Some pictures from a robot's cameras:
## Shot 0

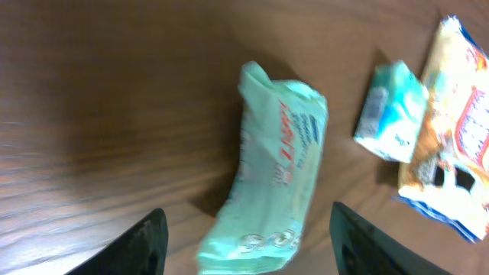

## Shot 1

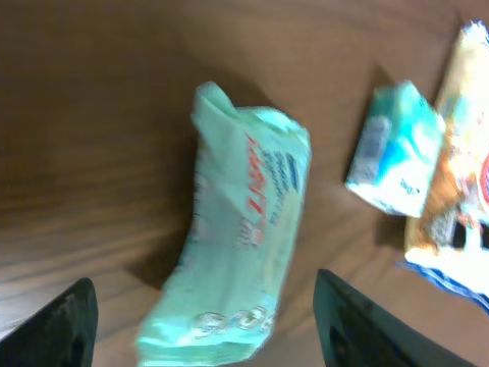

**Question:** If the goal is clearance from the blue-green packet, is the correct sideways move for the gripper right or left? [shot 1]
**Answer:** left

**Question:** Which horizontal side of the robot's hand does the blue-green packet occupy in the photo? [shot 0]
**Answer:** right

